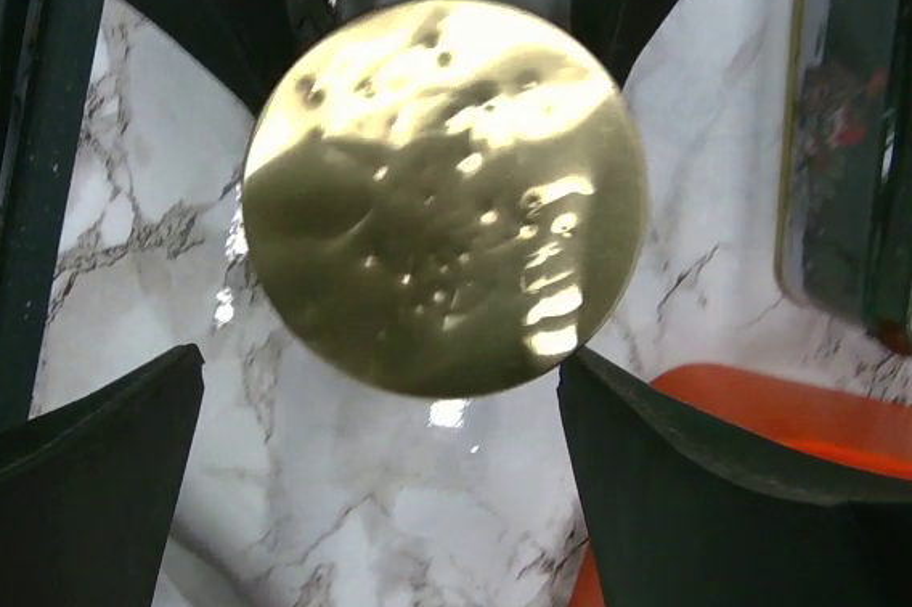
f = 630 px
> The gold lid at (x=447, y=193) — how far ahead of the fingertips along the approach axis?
Measured along the approach axis, the fingertips are short of the gold lid at (x=447, y=193) by 1.1 centimetres.
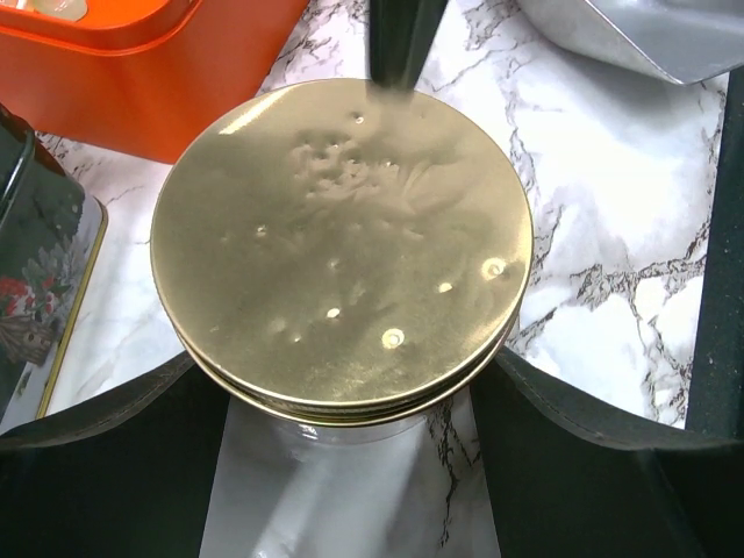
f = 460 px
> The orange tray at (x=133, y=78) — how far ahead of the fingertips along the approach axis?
Measured along the approach axis, the fingertips are short of the orange tray at (x=133, y=78) by 6.6 centimetres.
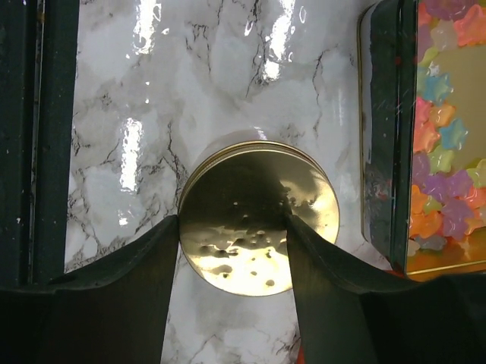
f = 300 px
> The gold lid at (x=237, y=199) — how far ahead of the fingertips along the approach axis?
Measured along the approach axis, the fingertips are short of the gold lid at (x=237, y=199) by 0.5 centimetres.
